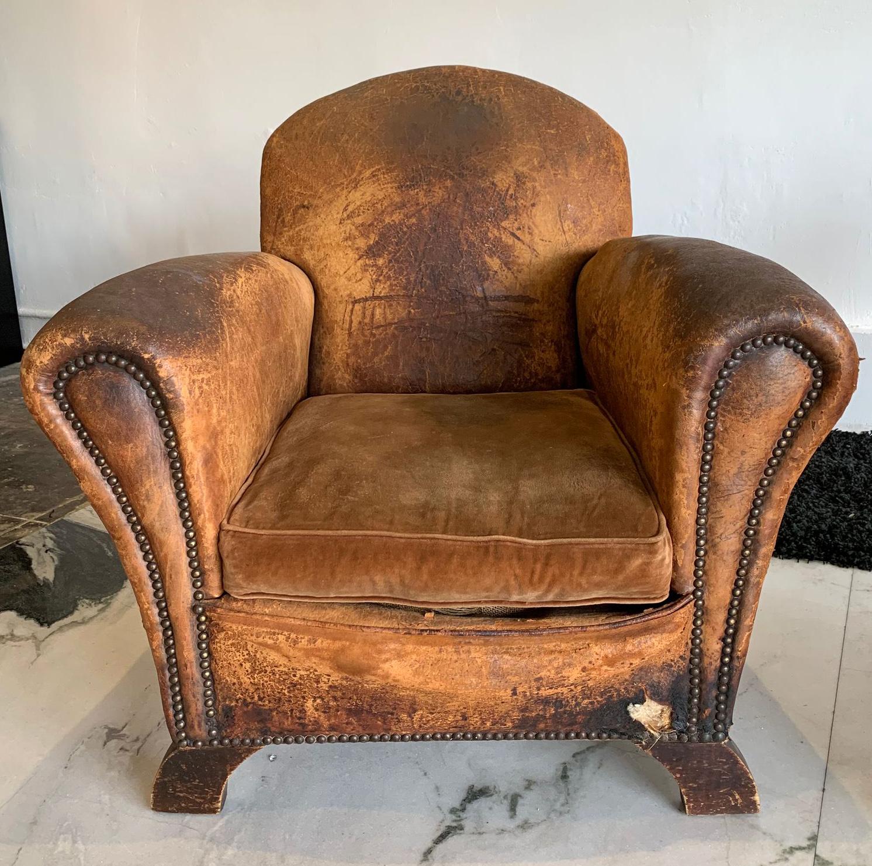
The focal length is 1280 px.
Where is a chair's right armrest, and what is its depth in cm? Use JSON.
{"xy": [175, 424], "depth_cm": 134.7}
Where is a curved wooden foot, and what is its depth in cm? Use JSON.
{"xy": [710, 777], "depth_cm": 145.1}
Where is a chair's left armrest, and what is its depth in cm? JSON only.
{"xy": [713, 414], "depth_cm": 134.5}
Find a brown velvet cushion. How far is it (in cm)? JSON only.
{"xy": [450, 506], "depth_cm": 139.0}
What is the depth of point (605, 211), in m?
1.856
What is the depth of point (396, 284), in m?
1.843
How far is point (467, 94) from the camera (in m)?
1.870
